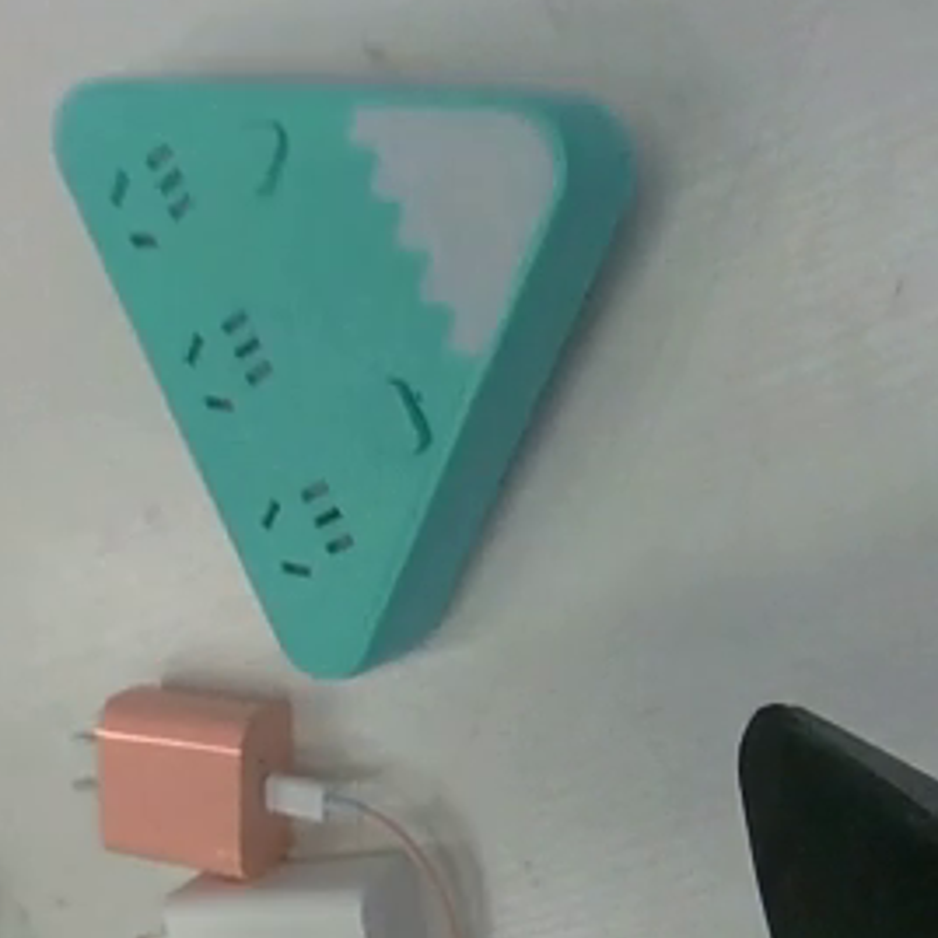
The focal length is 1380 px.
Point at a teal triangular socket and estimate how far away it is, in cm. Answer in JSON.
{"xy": [348, 271], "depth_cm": 28.5}
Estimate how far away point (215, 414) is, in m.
0.314
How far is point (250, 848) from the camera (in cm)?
33.6
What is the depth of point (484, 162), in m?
0.265
